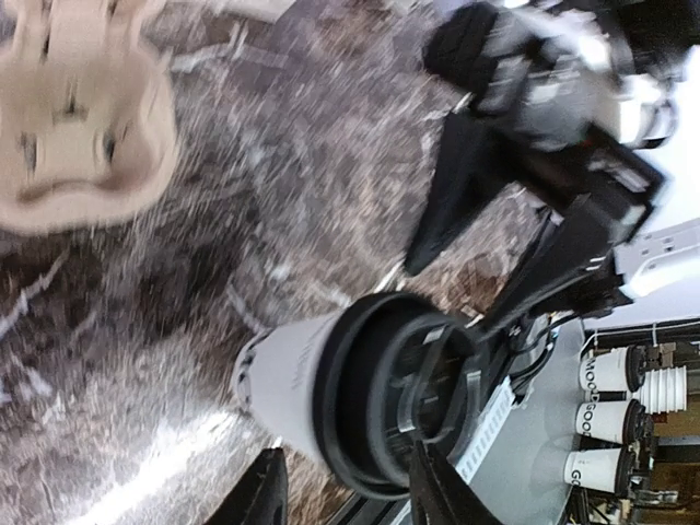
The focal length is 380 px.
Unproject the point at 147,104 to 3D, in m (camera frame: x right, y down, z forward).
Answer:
(-0.097, -0.080, 0.160)

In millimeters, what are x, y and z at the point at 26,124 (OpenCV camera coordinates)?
(-172, -77, 145)

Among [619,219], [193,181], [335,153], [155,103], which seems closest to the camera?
[619,219]

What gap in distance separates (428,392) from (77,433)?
0.17 metres

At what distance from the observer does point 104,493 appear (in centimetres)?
14.8

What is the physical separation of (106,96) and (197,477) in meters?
0.23

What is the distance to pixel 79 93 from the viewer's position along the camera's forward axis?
0.511ft

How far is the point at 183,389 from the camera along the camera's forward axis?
0.625ft

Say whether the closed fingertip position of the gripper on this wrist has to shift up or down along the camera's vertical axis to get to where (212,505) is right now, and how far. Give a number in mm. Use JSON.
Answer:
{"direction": "down", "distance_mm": 91}

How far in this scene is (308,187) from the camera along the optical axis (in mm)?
269

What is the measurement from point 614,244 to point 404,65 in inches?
13.67

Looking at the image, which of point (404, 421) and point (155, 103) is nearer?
point (404, 421)

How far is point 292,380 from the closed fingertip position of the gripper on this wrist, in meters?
0.05

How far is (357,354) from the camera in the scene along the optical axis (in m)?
0.12

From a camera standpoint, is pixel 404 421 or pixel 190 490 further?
pixel 190 490

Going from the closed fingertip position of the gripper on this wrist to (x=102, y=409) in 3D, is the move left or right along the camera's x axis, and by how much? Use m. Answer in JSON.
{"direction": "left", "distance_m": 0.127}

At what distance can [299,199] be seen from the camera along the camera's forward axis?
0.26m

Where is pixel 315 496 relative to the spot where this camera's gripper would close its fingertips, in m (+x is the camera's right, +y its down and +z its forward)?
(-0.020, 0.109, 0.137)

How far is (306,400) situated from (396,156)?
10.63 inches

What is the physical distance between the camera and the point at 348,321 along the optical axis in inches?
5.21

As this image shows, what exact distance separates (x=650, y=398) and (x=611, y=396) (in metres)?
0.08

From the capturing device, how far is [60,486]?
134 mm

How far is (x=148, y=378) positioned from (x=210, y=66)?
8.23 inches

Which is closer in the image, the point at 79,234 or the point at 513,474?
the point at 79,234

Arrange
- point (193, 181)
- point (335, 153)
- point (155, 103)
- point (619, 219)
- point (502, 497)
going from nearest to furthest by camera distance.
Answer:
point (619, 219)
point (155, 103)
point (193, 181)
point (335, 153)
point (502, 497)

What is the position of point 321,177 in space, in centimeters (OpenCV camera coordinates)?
(-1.5, -6.5, 27.8)

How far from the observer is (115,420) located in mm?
163
